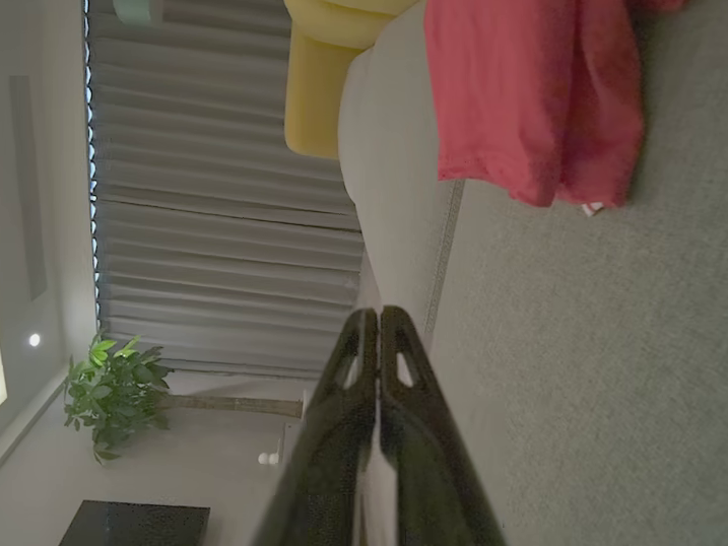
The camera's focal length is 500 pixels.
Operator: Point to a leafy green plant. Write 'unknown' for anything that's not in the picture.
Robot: (114, 391)
